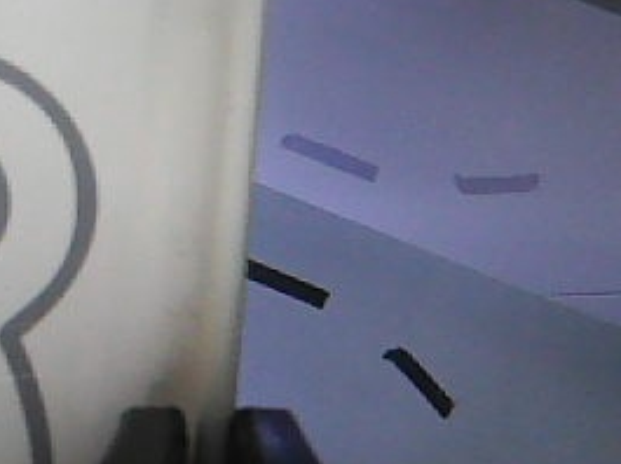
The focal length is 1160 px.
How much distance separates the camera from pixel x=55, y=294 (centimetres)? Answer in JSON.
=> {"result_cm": 13.5}
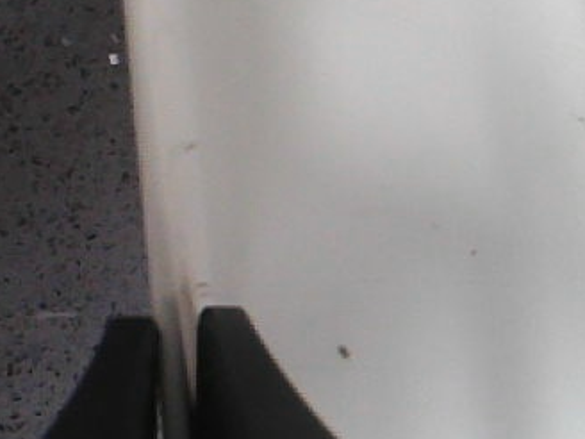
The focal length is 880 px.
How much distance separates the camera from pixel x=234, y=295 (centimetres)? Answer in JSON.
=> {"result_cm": 14.4}
